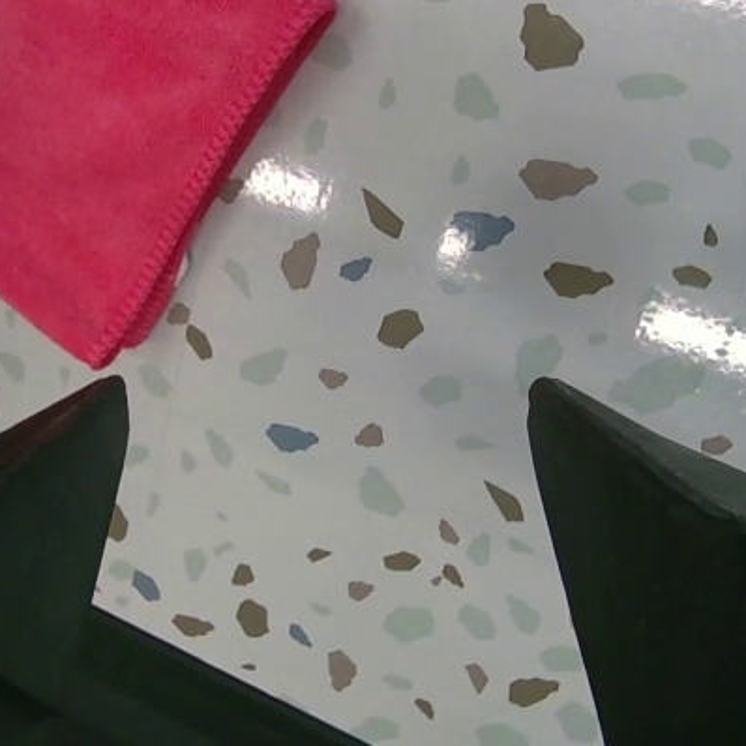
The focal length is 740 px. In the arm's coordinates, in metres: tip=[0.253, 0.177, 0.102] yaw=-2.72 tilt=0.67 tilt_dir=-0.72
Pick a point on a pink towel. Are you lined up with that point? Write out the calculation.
Pink towel: at (38, 42)
Where the gripper would land if lowered vertically: (422, 286)
Offset right in the picture ≈ -0.122 m
Offset up in the picture ≈ 0.075 m
Picture right, in the arm's axes = (cos(yaw), sin(yaw)) = (cos(-2.72), sin(-2.72)) = (-0.912, -0.409)
Picture up, in the arm's axes = (-sin(yaw), cos(yaw)) = (0.409, -0.912)
Move = offset right × picture right + offset up × picture up = -0.122 × (-0.912, -0.409) + 0.075 × (0.409, -0.912) = (0.142, -0.019) m
Goal = tip + move = (0.253, 0.177) + (0.142, -0.019) = (0.395, 0.158) m
Length of the move = √(0.142² + (-0.019)²) = 0.143 m
Lined up (within 0.02 m)? 0.143 ≥ 0.02, so no
